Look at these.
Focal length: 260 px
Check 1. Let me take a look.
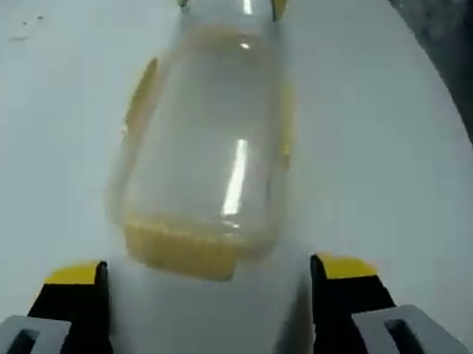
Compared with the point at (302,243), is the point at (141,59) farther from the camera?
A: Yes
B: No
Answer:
A
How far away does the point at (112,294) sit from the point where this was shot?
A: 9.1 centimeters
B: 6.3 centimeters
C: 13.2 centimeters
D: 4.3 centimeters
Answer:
C
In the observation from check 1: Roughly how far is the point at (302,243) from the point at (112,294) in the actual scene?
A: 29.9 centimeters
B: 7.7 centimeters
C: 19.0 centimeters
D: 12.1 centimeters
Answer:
D
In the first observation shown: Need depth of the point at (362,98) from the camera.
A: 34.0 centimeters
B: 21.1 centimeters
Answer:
B
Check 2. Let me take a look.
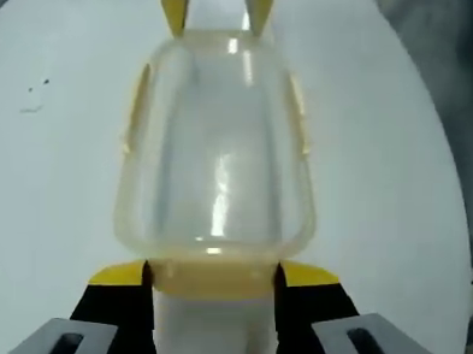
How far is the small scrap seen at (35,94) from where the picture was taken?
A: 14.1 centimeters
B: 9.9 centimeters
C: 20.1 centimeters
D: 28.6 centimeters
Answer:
D
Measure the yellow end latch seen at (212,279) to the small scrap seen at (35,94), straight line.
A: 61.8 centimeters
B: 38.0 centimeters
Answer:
B
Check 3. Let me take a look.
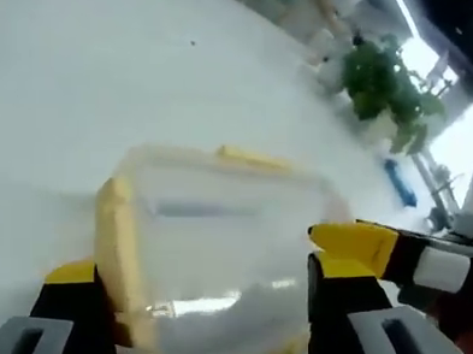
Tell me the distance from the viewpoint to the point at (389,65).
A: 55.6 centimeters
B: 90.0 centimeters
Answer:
A
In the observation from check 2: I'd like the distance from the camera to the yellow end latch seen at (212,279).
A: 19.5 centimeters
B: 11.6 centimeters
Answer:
B
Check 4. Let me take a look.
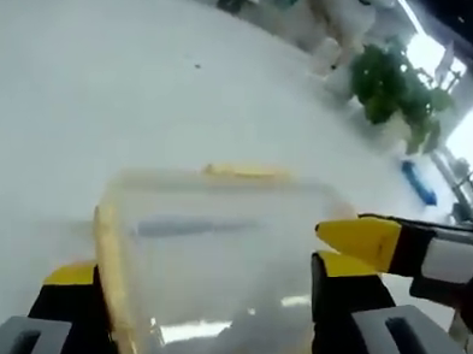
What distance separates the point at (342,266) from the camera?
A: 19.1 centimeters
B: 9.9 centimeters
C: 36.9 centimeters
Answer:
B
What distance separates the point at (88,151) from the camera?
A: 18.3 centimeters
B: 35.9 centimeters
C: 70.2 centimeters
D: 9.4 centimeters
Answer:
A
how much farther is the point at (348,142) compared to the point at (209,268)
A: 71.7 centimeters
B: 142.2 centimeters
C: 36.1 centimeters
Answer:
C
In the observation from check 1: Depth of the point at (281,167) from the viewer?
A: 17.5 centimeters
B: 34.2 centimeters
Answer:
A
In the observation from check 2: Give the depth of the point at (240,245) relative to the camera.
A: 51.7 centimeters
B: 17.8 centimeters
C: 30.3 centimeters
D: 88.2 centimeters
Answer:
B
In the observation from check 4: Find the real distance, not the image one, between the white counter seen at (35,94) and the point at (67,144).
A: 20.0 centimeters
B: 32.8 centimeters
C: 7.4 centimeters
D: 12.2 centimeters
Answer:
C
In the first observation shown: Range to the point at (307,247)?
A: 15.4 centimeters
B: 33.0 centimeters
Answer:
A
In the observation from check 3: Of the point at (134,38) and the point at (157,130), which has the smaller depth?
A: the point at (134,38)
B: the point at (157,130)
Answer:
B
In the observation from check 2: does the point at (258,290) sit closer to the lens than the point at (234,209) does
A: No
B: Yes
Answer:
B
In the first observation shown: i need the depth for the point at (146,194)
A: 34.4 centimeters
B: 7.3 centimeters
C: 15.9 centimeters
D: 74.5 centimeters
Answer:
C
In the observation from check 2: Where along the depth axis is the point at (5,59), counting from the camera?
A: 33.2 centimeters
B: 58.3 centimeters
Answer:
A
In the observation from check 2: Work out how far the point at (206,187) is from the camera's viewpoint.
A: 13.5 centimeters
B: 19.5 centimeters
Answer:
B
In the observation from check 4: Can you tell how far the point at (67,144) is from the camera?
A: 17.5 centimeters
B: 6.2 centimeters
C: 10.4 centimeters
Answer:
A
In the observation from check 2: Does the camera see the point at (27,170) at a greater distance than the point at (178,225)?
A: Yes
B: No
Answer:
A
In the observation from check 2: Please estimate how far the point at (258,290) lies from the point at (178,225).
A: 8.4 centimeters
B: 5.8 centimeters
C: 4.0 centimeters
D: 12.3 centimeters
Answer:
A
